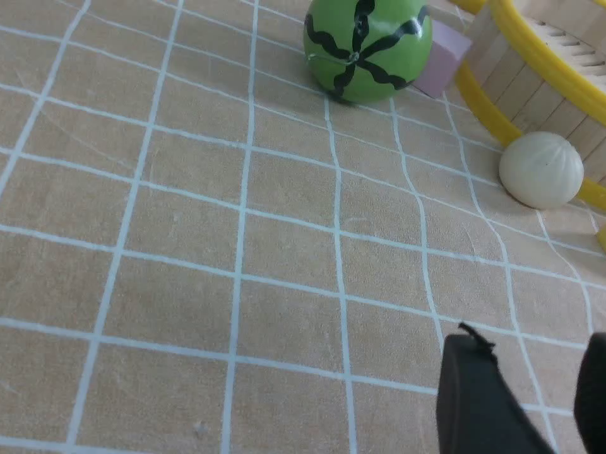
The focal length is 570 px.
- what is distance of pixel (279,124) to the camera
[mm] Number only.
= 313
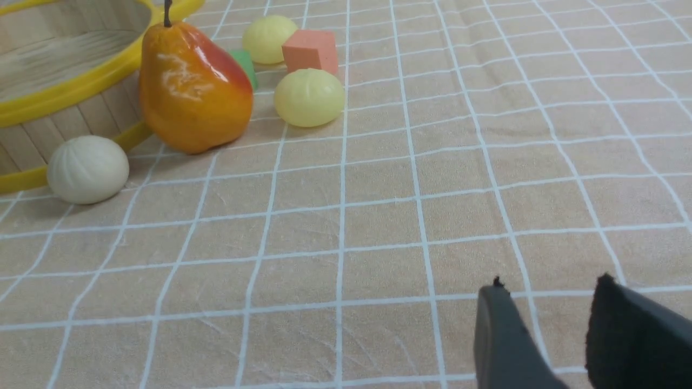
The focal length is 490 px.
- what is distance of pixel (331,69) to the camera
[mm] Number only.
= 440
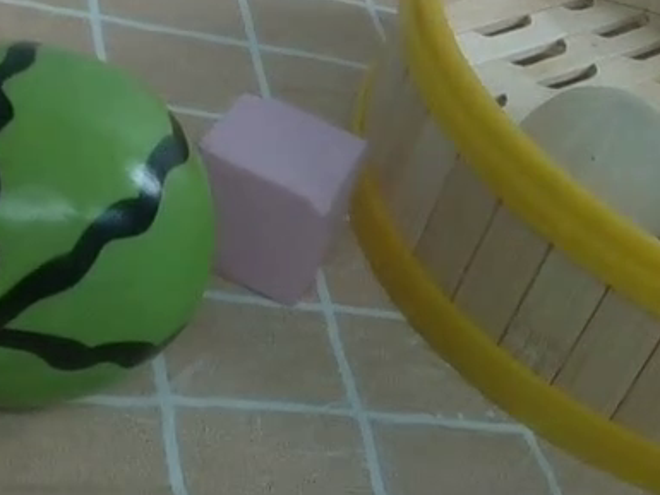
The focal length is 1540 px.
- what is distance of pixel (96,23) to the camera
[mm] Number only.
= 482
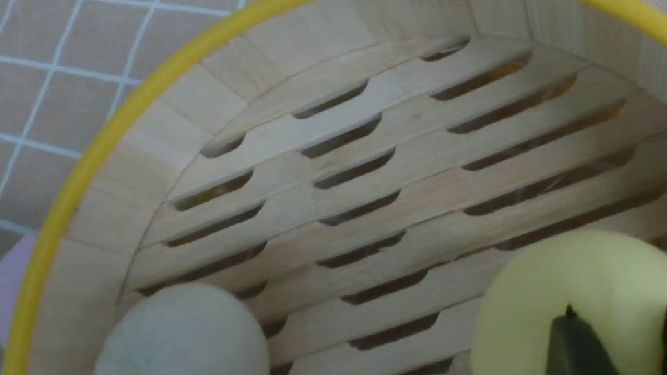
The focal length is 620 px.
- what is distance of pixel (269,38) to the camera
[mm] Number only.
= 203
